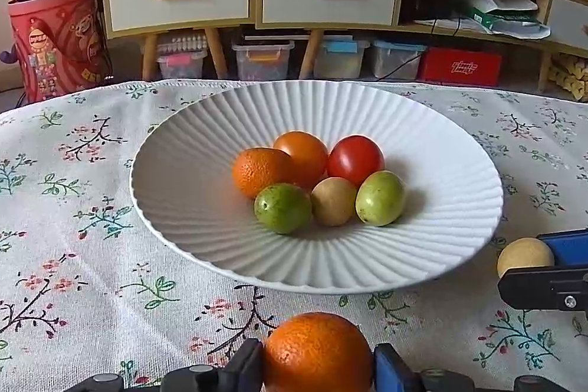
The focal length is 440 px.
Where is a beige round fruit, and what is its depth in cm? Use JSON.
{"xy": [332, 199], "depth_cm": 23.7}
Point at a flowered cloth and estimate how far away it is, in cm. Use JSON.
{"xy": [28, 252], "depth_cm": 22.0}
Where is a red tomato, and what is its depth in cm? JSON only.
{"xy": [355, 159], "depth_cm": 25.2}
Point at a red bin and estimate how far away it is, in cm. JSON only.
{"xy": [57, 36], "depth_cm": 88.9}
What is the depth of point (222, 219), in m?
0.23
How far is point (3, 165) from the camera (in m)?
0.27
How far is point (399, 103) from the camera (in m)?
0.30
